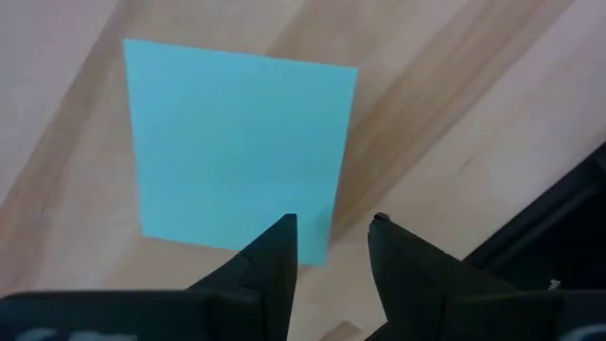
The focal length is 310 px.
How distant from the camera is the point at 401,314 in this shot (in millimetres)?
77

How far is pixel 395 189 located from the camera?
0.150m

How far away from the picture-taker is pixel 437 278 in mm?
62

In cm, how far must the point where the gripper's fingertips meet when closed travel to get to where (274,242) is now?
3.5

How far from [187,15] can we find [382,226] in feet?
0.335

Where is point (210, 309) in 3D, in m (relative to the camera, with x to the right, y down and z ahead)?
(-0.011, 0.015, 0.035)

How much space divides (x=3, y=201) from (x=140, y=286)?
76mm

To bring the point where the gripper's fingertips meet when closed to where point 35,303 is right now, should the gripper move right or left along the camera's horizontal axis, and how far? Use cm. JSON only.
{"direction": "left", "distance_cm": 4.1}

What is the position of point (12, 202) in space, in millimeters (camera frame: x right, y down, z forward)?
(-140, 14, 145)

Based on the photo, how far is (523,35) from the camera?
0.416 ft

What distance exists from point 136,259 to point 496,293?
166mm

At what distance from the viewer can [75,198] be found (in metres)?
0.146

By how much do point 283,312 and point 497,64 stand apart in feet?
0.435

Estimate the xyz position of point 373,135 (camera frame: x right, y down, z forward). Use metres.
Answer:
(0.030, -0.017, 0.136)

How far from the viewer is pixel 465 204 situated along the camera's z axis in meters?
0.161

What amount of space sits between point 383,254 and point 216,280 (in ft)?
0.162

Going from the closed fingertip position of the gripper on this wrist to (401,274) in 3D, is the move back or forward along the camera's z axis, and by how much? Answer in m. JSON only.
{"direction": "back", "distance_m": 0.032}

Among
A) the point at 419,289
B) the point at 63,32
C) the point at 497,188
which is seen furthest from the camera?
the point at 497,188

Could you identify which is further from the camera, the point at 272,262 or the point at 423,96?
the point at 423,96

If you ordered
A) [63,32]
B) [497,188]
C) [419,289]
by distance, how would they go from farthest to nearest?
[497,188] > [63,32] > [419,289]

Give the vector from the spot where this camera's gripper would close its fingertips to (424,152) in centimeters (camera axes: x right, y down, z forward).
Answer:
(4.6, -2.9, 3.6)

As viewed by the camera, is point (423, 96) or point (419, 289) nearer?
point (419, 289)

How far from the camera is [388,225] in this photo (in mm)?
93

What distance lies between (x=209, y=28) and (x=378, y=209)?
0.109m

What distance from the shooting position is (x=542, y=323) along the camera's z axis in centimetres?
3.7

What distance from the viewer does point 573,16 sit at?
0.125 m

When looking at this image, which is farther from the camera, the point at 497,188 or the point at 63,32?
the point at 497,188
